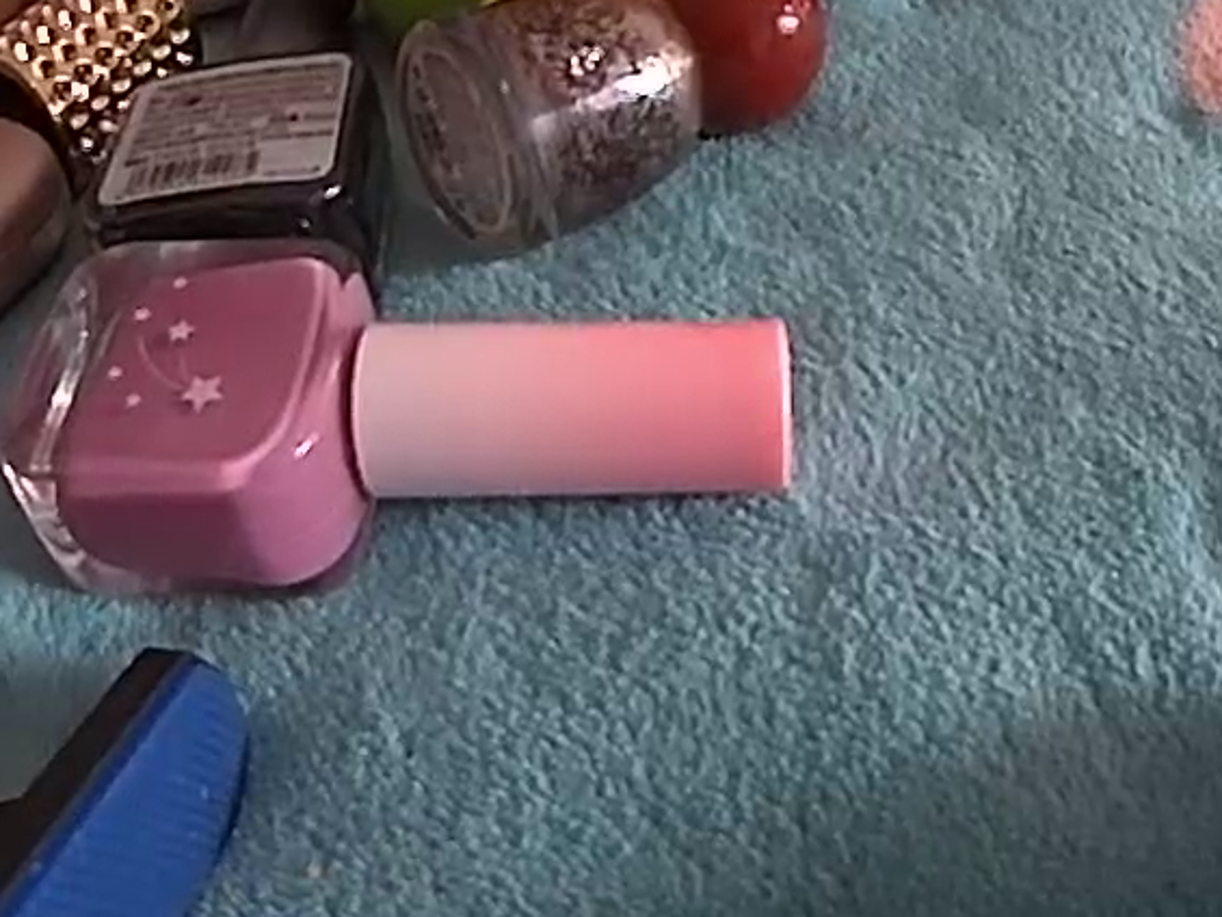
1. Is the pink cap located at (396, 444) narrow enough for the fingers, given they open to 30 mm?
Yes
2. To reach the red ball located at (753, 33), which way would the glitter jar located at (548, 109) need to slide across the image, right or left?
Right
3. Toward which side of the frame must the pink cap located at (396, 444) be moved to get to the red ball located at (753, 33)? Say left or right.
Right
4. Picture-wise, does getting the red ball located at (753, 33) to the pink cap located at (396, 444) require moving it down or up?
Down
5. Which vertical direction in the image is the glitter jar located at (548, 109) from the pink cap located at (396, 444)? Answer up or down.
Up
